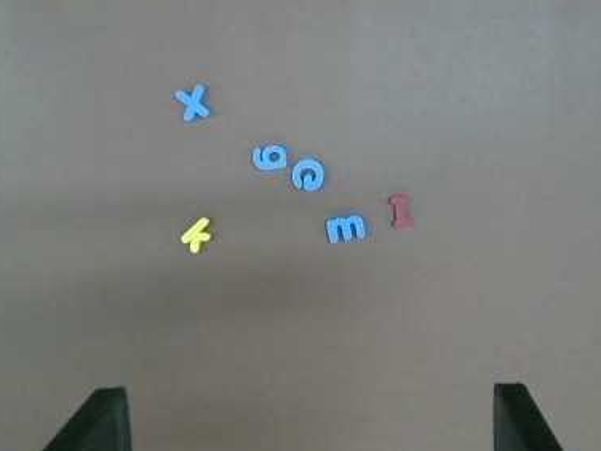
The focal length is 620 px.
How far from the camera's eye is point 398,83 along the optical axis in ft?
1.962

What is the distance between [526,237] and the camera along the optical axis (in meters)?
0.612

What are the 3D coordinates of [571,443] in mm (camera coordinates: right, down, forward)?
(284, 228, 645)

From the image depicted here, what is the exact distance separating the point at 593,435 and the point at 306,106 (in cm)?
45.4

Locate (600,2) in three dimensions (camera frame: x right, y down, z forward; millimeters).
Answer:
(293, -217, 563)

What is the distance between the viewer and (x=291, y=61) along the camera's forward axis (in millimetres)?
604

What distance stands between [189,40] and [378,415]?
42.9cm

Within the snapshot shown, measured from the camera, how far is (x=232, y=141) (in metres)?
0.624

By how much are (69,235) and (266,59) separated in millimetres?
270

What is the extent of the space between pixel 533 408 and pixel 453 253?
0.504 metres

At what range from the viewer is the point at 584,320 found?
24.45 inches

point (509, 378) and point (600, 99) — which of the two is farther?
point (509, 378)

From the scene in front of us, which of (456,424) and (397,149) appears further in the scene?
(456,424)

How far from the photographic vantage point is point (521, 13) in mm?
573

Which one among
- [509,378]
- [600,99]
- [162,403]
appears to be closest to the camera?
[600,99]

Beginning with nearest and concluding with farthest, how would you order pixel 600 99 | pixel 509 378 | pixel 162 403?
pixel 600 99
pixel 509 378
pixel 162 403

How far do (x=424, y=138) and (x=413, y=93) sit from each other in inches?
1.81

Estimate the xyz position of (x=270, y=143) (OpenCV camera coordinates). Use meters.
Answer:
(-0.029, -0.083, 0.621)

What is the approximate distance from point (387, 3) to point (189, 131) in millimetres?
234

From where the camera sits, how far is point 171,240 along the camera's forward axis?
0.648 m

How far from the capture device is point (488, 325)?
2.073 feet

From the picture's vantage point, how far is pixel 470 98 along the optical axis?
0.594 meters

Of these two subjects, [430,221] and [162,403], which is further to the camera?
[162,403]
